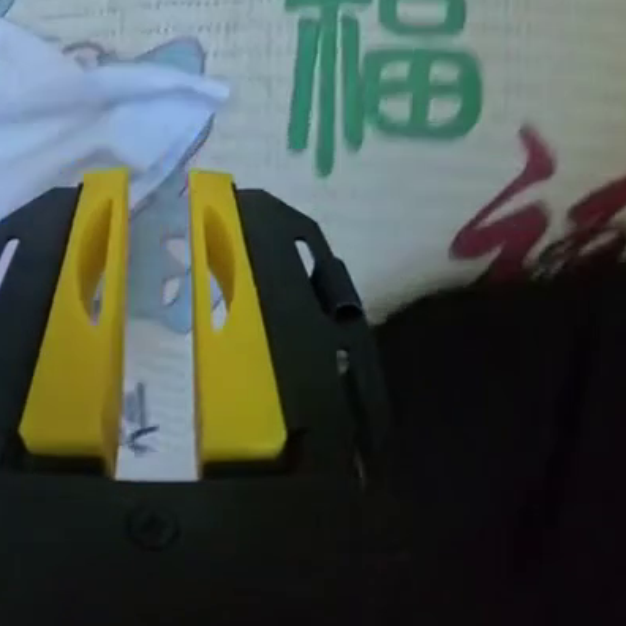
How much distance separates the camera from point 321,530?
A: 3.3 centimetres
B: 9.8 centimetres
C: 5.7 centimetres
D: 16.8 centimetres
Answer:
C
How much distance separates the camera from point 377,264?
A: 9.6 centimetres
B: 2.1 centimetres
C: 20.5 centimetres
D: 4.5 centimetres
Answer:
C
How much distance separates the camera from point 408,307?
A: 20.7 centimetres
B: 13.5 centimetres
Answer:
A
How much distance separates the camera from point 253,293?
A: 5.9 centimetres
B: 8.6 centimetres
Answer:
B
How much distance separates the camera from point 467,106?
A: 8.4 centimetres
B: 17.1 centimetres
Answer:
B
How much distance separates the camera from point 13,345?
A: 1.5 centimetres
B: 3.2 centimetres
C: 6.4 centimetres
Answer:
C
